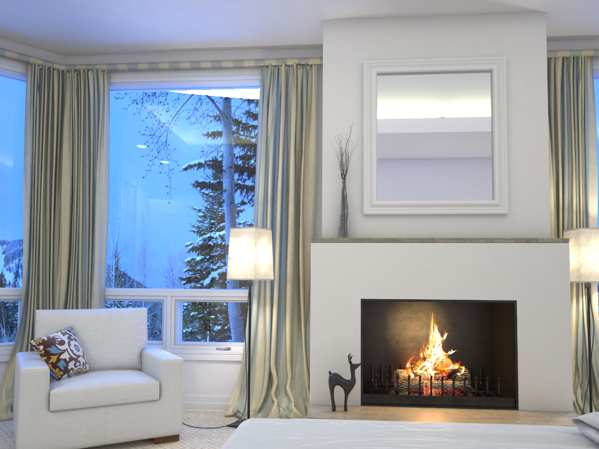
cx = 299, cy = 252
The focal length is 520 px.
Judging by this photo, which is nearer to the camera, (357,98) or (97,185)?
(357,98)

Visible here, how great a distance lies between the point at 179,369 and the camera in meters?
2.84

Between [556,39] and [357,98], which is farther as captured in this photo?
[556,39]

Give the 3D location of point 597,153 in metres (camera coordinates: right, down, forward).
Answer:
(2.00, -0.66, 3.47)

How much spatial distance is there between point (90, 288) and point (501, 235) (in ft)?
8.91

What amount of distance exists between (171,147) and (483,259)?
227cm

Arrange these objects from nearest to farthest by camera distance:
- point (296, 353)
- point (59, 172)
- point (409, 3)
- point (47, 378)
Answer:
point (47, 378) < point (409, 3) < point (296, 353) < point (59, 172)

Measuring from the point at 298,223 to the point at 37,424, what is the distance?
191 centimetres

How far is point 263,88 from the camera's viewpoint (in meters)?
3.55

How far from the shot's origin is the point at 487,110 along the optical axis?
3.08 metres

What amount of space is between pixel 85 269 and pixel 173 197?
79 cm

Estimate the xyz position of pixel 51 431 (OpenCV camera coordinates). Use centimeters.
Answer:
(-120, 87, 251)

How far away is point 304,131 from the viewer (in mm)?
3475

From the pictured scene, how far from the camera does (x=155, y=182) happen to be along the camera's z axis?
3725 millimetres

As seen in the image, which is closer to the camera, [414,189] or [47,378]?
[47,378]

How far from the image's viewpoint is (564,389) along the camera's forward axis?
287cm

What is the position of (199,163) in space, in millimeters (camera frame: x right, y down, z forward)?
(-713, -632, 3705)

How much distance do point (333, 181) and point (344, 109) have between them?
0.45 metres

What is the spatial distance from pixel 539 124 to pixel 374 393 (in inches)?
73.4

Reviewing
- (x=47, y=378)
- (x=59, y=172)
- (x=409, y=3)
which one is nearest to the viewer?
(x=47, y=378)

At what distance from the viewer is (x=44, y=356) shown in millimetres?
2703

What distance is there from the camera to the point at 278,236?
3437mm

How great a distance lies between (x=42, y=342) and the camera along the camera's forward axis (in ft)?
8.95
